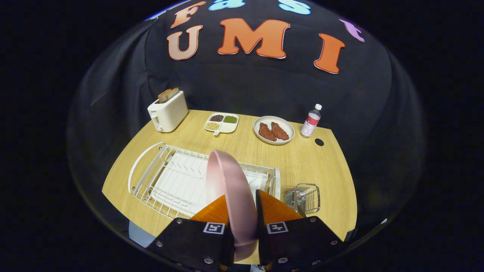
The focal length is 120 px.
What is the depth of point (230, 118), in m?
0.61
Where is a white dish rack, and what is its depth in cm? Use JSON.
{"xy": [168, 189], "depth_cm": 31.7}
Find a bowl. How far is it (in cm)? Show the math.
Location: (267, 119)
Edge pixels: (253, 123), (293, 136)
Apparent size = √((293 − 253)² + (136 − 123)²) = 42 px
True size ≈ 19.7 cm
Depth = focal length × true size / apparent size = 120 × 19.7 / 42 = 56.3 cm
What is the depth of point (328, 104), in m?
0.56
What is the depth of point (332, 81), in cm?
45.7
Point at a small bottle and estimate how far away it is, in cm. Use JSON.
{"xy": [313, 118], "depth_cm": 47.0}
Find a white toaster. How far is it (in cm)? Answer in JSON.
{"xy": [168, 112], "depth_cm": 46.1}
